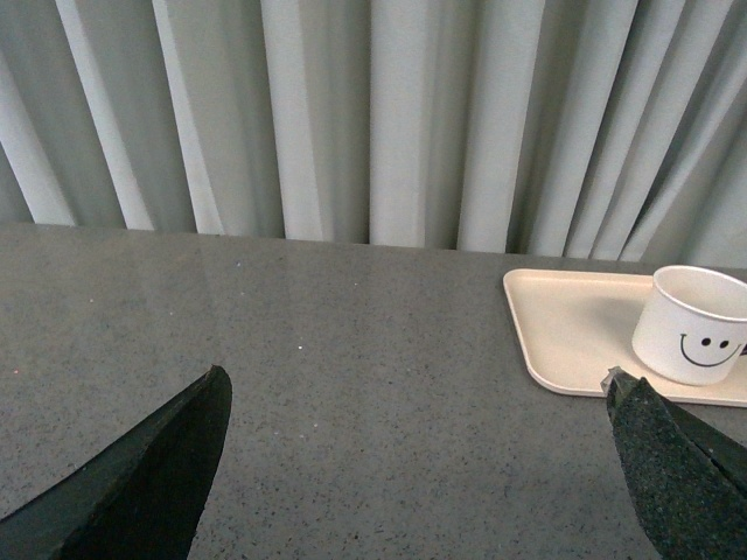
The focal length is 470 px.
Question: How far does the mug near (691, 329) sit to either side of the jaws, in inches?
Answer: 10.6 in to the right

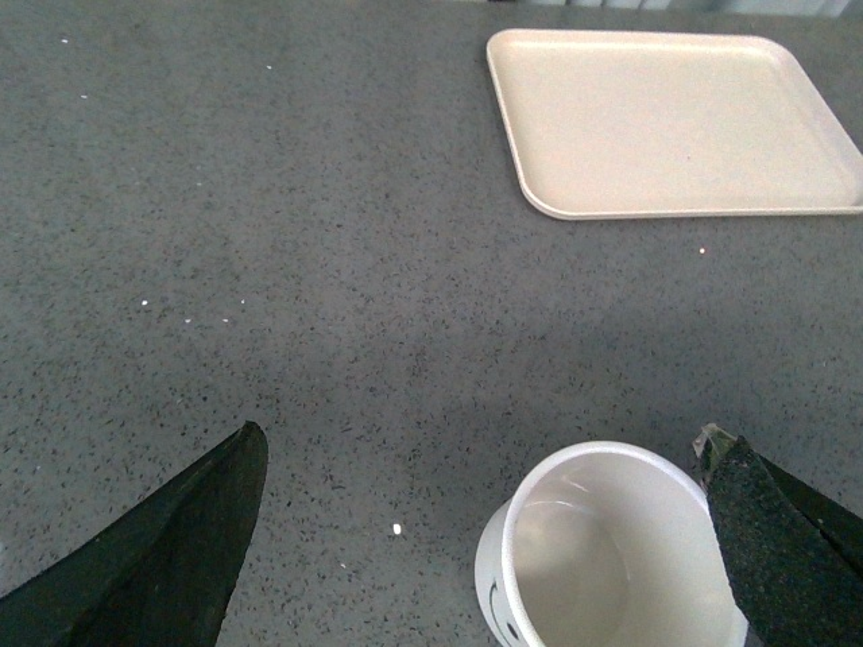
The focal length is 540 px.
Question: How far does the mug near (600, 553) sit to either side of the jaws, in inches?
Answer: 3.1 in to the right

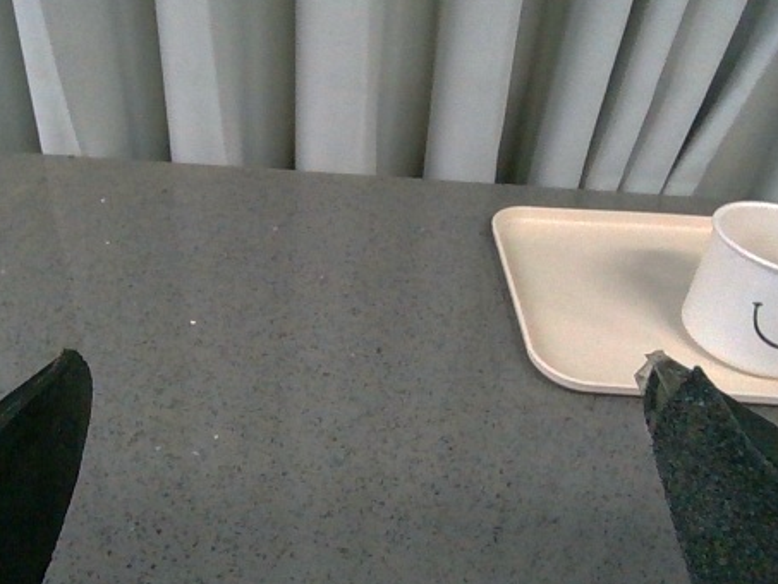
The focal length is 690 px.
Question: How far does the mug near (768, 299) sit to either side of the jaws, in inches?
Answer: 10.6 in to the right

